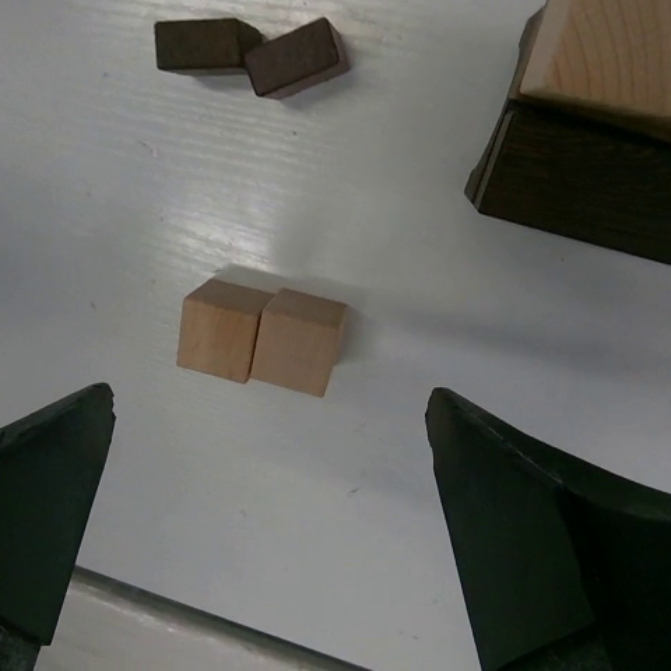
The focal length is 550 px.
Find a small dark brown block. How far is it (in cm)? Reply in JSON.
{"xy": [302, 59], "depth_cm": 17.2}
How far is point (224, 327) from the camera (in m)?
0.211
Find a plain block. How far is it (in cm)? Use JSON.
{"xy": [614, 55], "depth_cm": 11.9}
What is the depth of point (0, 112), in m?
0.230
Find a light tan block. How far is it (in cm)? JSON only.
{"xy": [222, 313], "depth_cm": 20.9}
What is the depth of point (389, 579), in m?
0.273
